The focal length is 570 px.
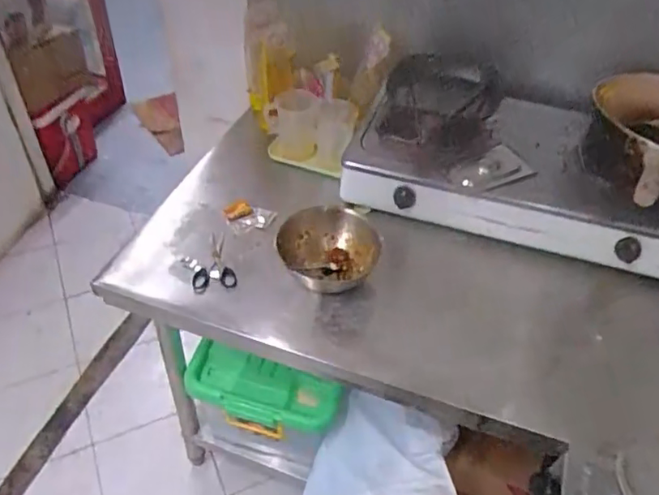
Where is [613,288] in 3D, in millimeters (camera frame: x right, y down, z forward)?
(537, 77, 1075)

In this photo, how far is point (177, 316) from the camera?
99.7 cm

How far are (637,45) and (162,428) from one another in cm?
155.8

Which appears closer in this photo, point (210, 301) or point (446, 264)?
point (210, 301)

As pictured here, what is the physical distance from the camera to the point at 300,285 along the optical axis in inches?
39.20

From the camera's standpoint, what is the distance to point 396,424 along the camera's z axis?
4.052ft

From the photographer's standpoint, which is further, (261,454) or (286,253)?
(261,454)

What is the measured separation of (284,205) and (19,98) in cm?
105.0

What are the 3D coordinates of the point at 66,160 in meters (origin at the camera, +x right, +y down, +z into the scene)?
(-1.025, -0.340, 2.217)

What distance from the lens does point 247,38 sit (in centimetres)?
119.6

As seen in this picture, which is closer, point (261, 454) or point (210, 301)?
point (210, 301)

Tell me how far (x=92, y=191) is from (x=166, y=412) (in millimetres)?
1018

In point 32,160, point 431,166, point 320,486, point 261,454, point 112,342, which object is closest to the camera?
point 431,166

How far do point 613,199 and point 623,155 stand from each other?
82mm

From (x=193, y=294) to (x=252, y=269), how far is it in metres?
0.113

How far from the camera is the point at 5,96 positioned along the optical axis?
1900 mm

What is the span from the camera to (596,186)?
1068 millimetres

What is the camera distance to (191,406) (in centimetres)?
148.4

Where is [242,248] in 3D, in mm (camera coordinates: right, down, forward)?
(-164, 2, 1072)

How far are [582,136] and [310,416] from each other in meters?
0.782

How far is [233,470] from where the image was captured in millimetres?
1562

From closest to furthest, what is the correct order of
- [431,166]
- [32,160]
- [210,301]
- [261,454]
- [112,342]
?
[210,301]
[431,166]
[261,454]
[112,342]
[32,160]

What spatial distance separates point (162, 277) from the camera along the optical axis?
104.9 centimetres
